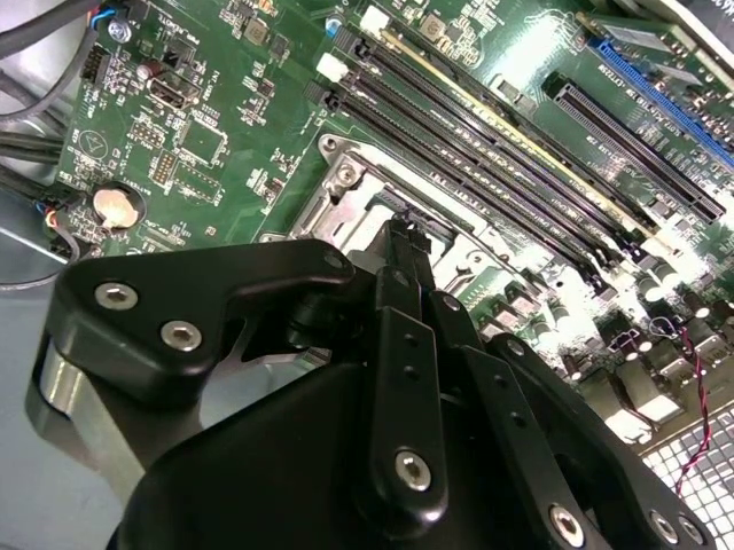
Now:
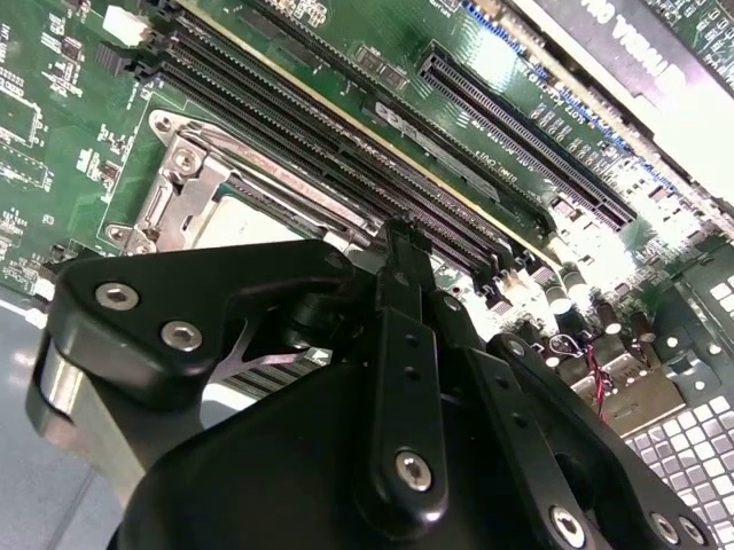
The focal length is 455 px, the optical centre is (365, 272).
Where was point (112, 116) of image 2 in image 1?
[287, 140]
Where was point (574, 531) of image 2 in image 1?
on the gripper
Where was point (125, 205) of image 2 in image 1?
[282, 216]
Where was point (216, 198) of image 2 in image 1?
[367, 207]
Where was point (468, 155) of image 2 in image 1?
[581, 165]
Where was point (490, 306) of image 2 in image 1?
[598, 294]
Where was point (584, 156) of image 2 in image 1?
[678, 163]
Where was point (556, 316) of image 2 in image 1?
[649, 304]
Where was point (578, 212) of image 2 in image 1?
[671, 211]
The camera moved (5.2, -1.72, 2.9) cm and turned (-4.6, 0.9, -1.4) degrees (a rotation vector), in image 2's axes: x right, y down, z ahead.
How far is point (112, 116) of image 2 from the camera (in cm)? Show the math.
Match in image 1: (287, 140)
Lens distortion: small
Without the rotation = (287, 140) rotated by (4.6, -0.9, 1.4) degrees = (281, 97)
Disparity in x = 281 - 112 = 169 px
Pixels from centre = 281 - 365 = -84 px
Depth = (focal length * move right - pixels from centre * move ahead) / disparity = (455 * 5.2 - (-84) * 2.9) / 169 = (2366 - (-243.6)) / 169 = 2609.6 / 169 = 15.4 cm
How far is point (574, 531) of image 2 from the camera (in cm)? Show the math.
Match in image 1: it moves with the camera, so can't triangulate
Estimated depth ≈ 6.3 cm
